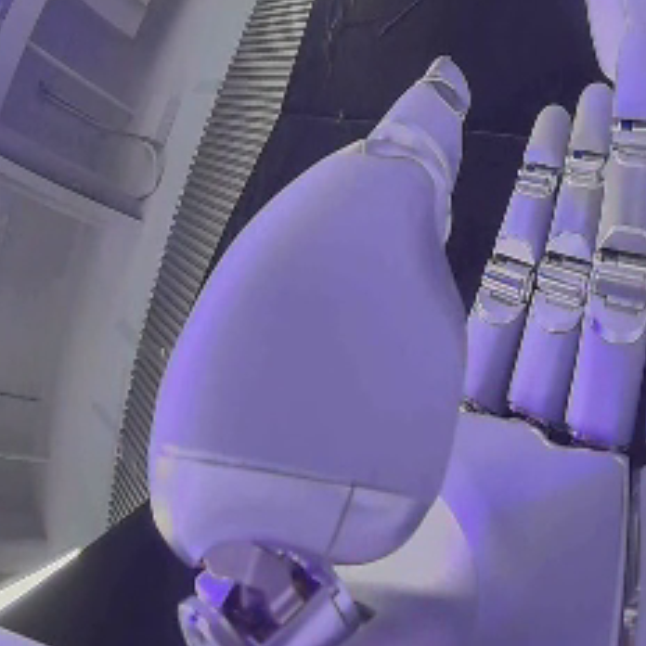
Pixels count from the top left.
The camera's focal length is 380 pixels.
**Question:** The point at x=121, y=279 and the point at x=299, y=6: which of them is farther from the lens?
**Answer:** The point at x=121, y=279

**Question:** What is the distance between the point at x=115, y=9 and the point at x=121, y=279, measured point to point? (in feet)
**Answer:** 3.4 ft

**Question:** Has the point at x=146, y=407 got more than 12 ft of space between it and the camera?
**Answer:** No

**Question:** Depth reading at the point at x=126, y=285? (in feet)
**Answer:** 5.7 ft

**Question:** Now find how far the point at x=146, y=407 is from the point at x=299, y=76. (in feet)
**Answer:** 4.2 ft

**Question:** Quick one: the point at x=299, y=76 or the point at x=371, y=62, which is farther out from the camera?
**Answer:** The point at x=299, y=76

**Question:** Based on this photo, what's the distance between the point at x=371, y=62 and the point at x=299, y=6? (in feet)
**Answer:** 2.0 ft

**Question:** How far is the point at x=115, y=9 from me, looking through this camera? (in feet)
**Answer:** 4.9 ft

